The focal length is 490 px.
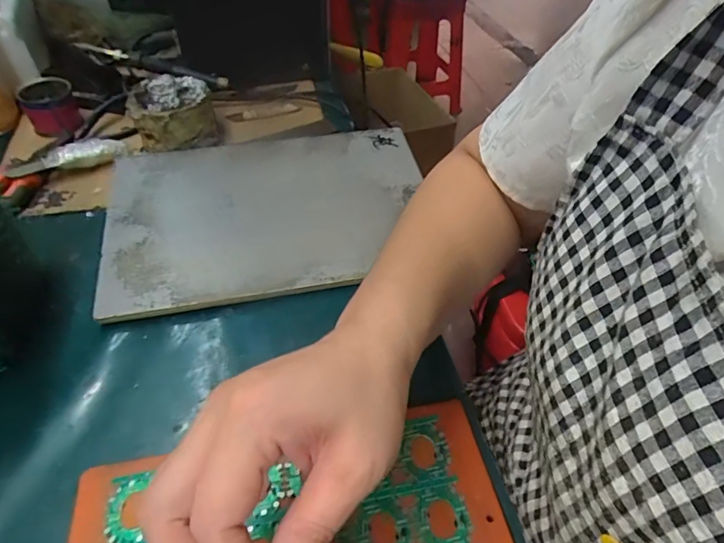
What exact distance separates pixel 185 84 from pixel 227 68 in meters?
0.255

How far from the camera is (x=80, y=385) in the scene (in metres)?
0.350

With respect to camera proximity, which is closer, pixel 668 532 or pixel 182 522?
pixel 668 532

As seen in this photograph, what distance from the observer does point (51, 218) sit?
1.547 feet

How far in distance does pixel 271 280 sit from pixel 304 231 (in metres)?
0.064

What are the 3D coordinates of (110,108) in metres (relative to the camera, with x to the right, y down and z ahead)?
(-0.305, -0.198, 0.590)

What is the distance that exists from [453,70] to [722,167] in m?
2.144

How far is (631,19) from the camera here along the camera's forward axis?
214 mm

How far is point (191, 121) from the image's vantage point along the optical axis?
1.660 feet

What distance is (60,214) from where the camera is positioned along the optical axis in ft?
1.561

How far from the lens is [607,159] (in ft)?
0.706

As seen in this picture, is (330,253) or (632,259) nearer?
(632,259)

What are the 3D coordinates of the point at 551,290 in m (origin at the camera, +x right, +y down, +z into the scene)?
(0.091, 0.009, 0.234)

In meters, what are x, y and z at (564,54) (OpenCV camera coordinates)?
(0.117, -0.125, 0.280)

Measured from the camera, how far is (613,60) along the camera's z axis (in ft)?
0.745

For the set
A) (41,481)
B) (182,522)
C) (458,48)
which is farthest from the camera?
(458,48)

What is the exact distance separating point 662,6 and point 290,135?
39.6cm

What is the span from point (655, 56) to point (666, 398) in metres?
0.153

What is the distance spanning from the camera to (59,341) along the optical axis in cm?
37.5

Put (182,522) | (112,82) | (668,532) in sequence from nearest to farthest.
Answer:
(668,532) → (182,522) → (112,82)

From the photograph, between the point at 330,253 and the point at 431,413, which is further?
the point at 330,253

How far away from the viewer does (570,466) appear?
0.201 meters

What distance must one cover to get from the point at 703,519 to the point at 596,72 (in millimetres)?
196
